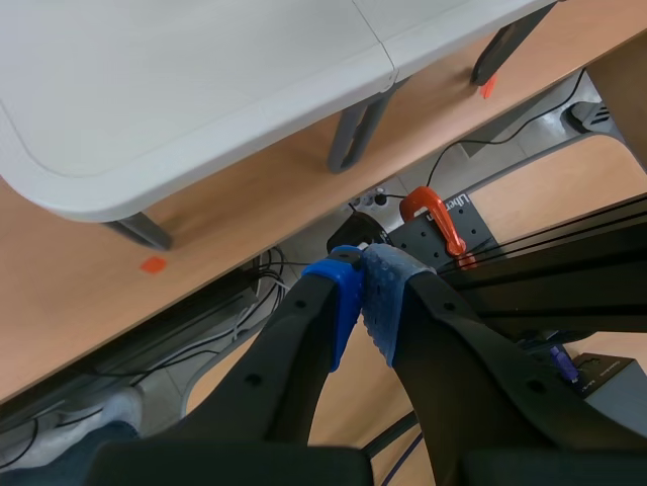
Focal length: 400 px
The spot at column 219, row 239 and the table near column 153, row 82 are 23.6 cm apart.
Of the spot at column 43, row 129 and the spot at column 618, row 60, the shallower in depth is the spot at column 43, row 129.
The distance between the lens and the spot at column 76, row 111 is 25.9 cm.
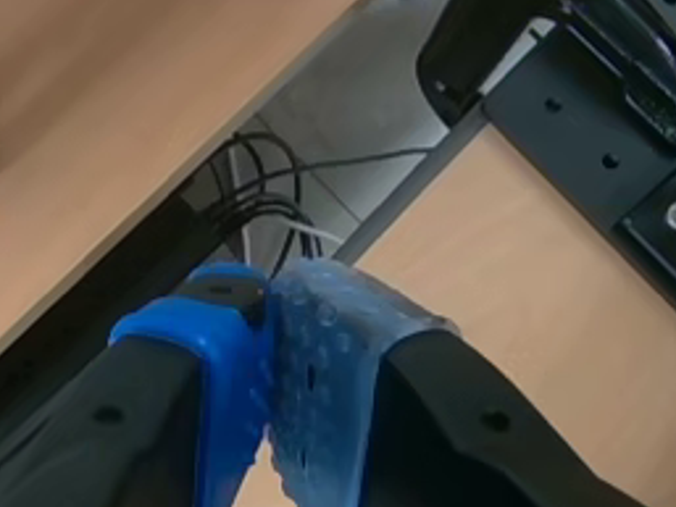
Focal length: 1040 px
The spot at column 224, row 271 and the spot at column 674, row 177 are 30.4 cm apart.
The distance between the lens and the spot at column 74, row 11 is 43.0 cm.
